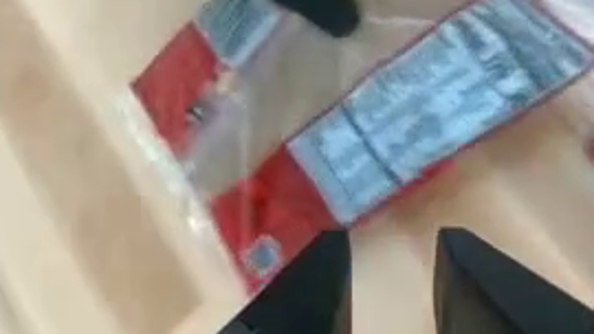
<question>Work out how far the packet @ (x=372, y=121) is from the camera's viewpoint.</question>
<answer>~10.4 inches</answer>
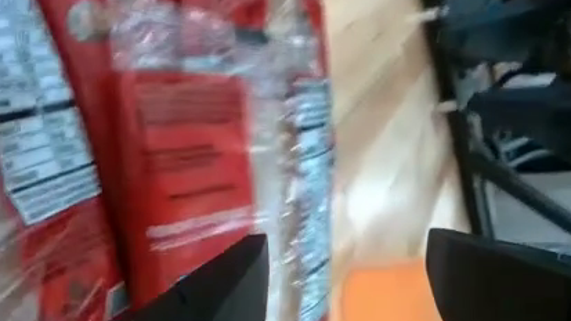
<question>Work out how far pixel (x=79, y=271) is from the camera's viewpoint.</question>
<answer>~5.1 inches</answer>
